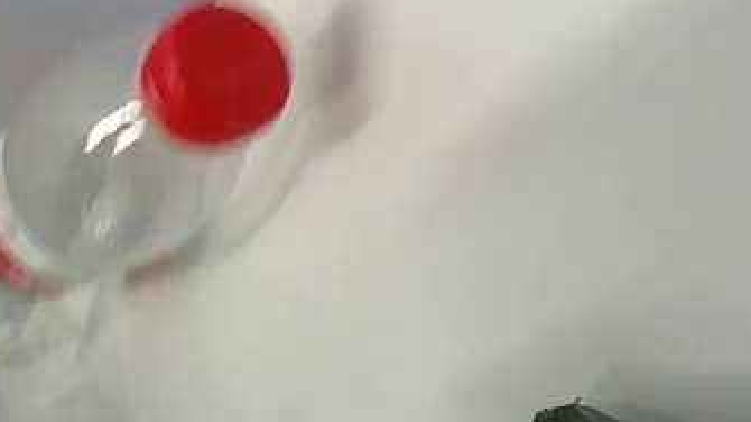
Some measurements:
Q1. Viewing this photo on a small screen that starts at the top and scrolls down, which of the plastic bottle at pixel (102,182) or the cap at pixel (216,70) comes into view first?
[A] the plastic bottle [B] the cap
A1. B

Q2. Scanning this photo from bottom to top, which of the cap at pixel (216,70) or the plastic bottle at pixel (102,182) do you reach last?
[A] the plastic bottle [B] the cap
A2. B

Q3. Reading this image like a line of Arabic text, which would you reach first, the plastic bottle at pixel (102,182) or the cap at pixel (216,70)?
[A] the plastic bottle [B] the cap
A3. B

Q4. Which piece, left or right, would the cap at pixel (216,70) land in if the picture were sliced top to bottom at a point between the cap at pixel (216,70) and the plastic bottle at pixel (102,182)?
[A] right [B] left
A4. A

